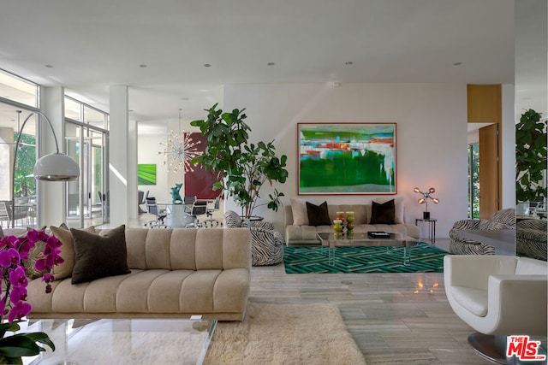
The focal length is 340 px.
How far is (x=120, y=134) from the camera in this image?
7188 millimetres

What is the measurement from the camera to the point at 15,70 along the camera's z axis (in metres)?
6.27

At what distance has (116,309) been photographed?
2689 millimetres

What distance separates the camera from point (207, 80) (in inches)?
271

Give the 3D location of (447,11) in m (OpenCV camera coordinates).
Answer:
(2.11, -2.08, 4.16)

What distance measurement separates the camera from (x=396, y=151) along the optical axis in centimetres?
711

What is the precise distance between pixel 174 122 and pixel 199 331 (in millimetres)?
10082

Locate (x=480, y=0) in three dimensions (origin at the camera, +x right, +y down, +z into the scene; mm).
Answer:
(2369, -2090, 3916)

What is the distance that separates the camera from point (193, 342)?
79.4 inches

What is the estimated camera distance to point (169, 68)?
20.3 feet

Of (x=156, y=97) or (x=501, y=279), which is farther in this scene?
(x=156, y=97)

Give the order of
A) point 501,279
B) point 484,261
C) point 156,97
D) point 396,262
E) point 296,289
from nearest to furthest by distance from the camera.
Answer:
point 501,279 → point 484,261 → point 296,289 → point 396,262 → point 156,97

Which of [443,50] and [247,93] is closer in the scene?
[443,50]

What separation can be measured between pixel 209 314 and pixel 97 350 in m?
0.94

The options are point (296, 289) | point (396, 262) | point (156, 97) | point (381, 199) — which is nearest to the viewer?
point (296, 289)

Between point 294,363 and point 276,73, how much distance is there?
5281mm

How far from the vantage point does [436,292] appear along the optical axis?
371 cm

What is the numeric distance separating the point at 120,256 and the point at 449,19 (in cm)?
470

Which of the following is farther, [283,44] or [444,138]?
[444,138]

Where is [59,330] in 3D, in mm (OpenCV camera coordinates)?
(-1340, 925, 2135)

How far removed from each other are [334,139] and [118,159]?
14.9ft

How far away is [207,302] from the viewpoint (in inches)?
107

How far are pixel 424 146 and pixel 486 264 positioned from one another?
15.9ft
